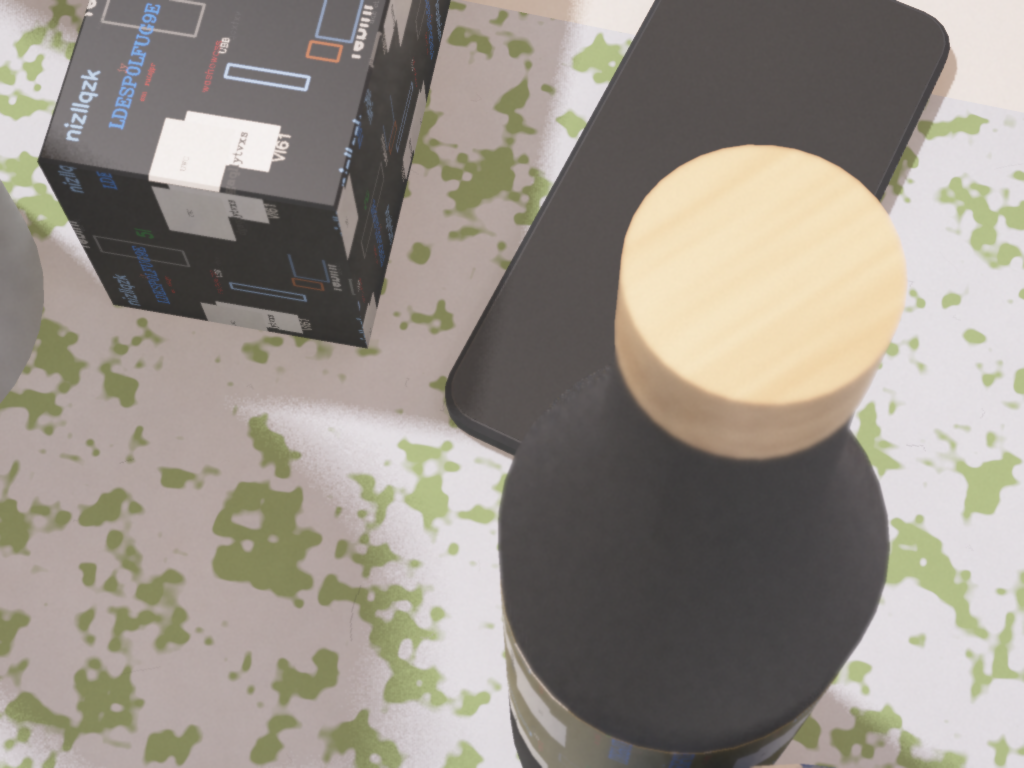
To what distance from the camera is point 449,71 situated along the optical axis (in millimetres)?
467

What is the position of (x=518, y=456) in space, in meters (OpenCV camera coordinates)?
(0.001, 0.011, 0.279)

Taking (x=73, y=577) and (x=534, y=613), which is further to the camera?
(x=73, y=577)

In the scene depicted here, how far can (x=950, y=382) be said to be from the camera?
433mm

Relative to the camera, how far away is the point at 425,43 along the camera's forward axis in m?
0.45

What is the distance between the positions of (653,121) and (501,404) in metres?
0.08

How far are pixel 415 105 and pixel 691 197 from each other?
0.26m

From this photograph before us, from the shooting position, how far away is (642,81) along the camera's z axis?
455 millimetres

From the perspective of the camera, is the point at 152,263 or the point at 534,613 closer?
the point at 534,613

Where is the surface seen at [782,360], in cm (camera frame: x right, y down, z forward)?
(2.8, -0.2, 18.7)

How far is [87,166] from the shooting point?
0.37m

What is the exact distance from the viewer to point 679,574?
23.8 cm

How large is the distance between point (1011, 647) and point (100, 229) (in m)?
0.23

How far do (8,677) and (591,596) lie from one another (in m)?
0.20

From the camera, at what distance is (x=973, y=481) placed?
42.4 cm

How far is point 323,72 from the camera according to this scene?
1.251ft

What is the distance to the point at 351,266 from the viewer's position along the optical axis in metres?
0.40

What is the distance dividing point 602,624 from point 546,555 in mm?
13

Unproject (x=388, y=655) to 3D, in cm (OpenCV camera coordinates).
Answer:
(-2.8, 6.2, 41.1)

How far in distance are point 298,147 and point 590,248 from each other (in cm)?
9.1
